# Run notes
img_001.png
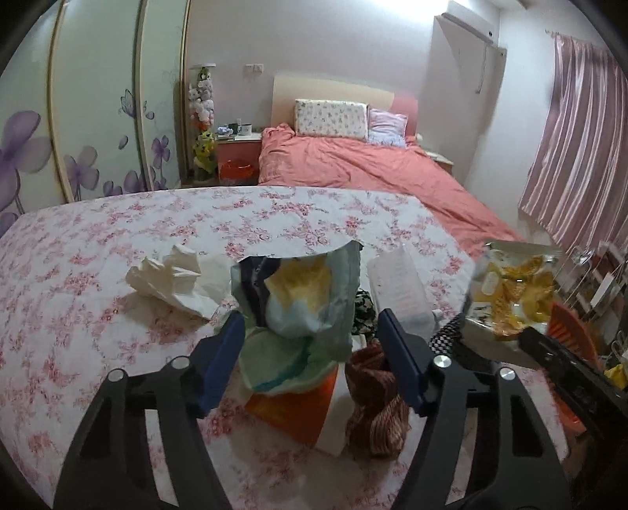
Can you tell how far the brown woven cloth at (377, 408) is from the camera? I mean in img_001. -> Estimated at 10.3 cm.
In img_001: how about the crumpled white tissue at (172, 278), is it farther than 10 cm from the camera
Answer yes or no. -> yes
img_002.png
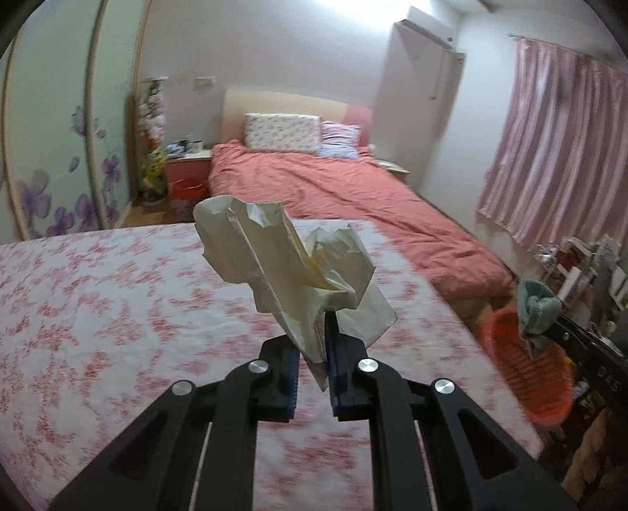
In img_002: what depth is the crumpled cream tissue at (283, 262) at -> About 9.9 cm from the camera.
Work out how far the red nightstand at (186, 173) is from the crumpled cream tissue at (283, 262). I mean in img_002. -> About 201.0 cm, straight-line.
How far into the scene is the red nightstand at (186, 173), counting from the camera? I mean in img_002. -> That's 171.5 cm.
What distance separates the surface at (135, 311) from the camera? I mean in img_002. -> About 23.9 cm.
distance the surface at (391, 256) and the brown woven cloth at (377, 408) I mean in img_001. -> About 10.6 cm apart.
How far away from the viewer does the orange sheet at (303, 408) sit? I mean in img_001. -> 12.7 cm.
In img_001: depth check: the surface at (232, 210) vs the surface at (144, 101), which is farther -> The surface at (144, 101) is farther.
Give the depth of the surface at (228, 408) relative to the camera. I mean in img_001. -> 14.6 cm, roughly.
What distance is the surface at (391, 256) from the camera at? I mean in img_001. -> About 17.1 cm from the camera.
